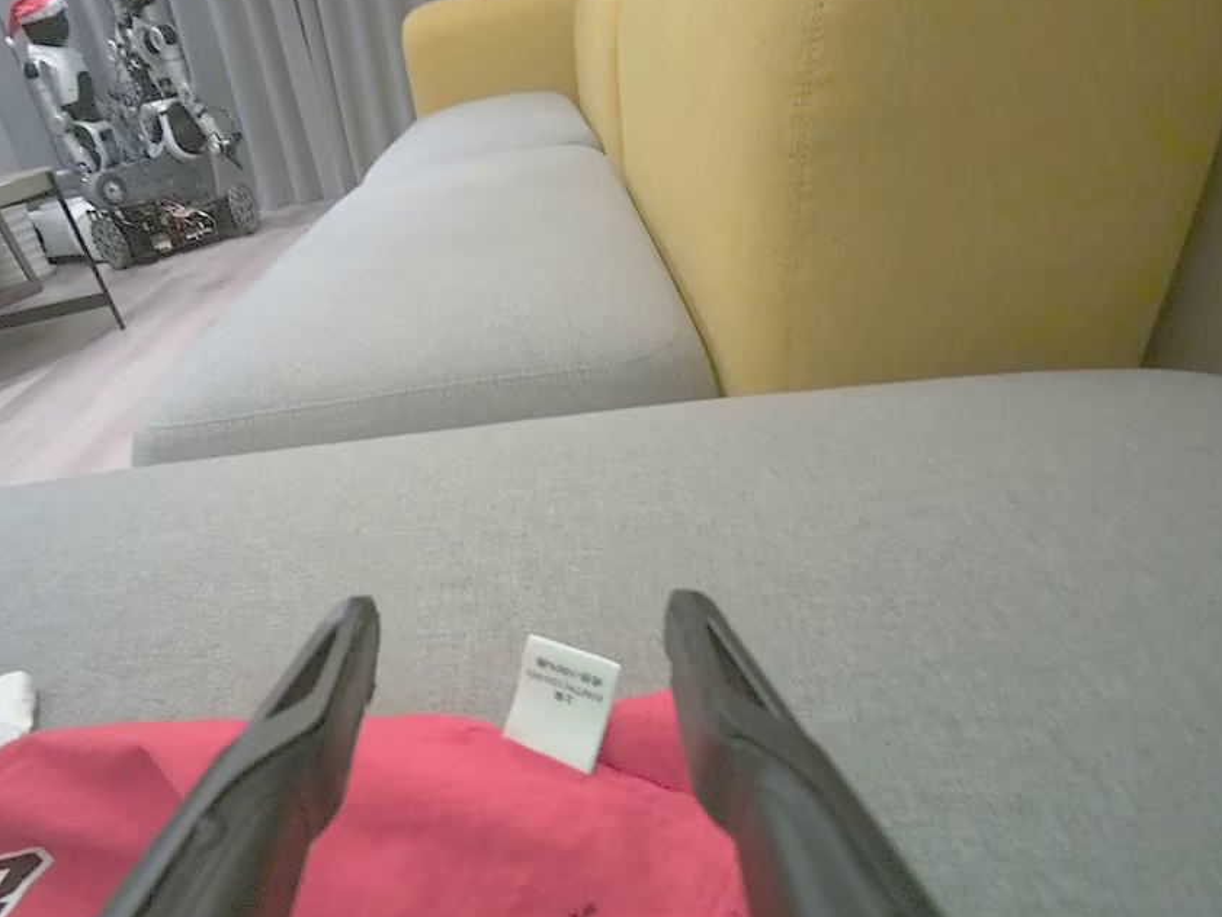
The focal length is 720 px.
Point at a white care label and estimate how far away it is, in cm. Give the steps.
Pixel: (564, 685)
Edges: (543, 754), (578, 650)
Size in the image = sqrt((578 - 543)^2 + (754 - 650)^2) = 110 px
Real size ≈ 3.1 cm
Distance = focal length * real size / size in the image = 720 * 3.1 / 110 = 20.3 cm
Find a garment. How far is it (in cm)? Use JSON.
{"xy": [519, 895], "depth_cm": 17.6}
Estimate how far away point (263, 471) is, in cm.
46.1
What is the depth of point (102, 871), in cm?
20.2
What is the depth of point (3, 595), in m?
0.381
